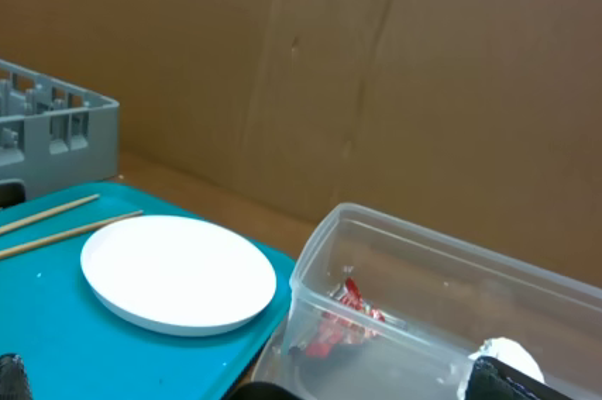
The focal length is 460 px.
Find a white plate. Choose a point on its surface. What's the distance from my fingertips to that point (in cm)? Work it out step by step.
Where the fingertips would meet: at (244, 379), depth ≈ 9.5 cm
White plate: at (179, 275), depth ≈ 45.0 cm
Ahead = object depth − fingertip depth = 45.0 − 9.5 = 35.5 cm
Right of the fingertips ≈ -6.4 cm
Down from the fingertips ≈ 2.7 cm
Straight-line distance = √(ahead² + right² + down²) = √(35.5² + (-6.4)² + 2.7²) = 36.2 cm
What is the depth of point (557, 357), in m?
0.413
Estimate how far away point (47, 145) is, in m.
0.528
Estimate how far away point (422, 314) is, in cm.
45.0
